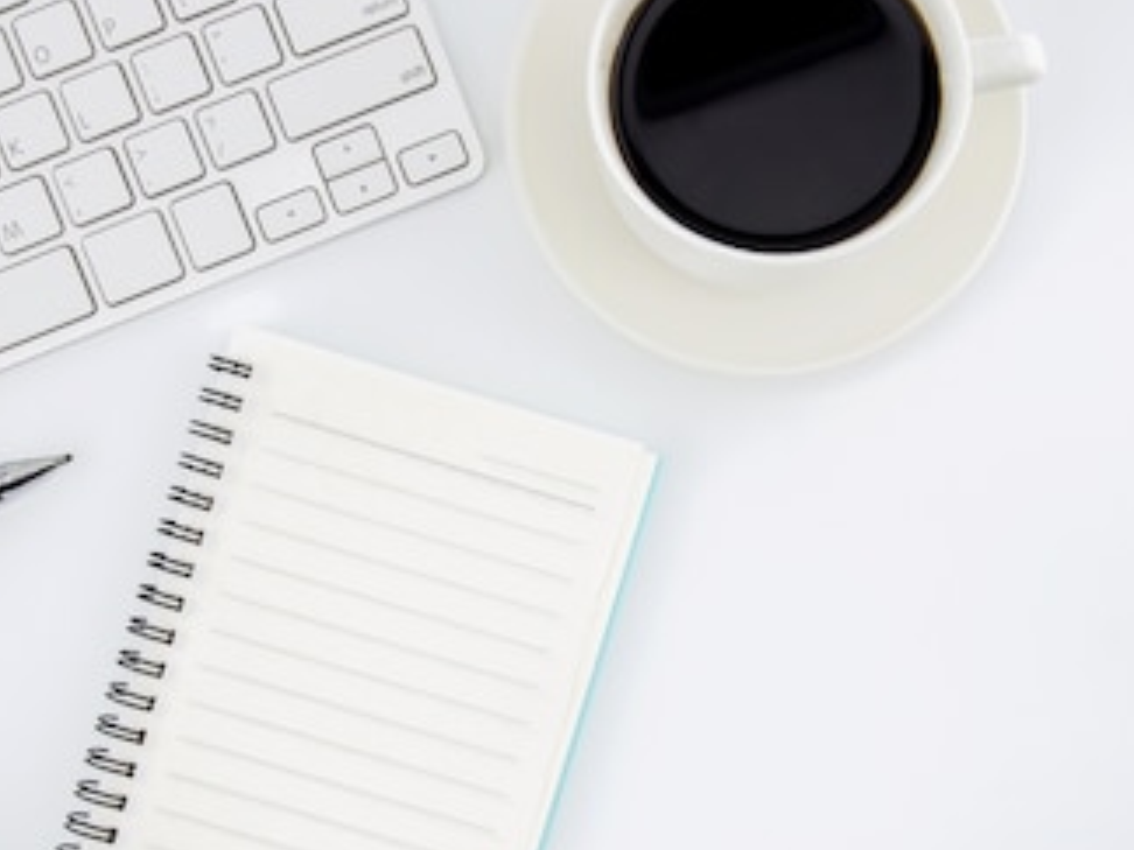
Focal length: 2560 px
Q: Distance of the spiral notebook from the lens (centimeters)? Roughly is fine.
A: about 64 centimeters
Q: Find the distance between the white saucer and the camera. [centimeters] Roughly is fine.
A: about 62 centimeters
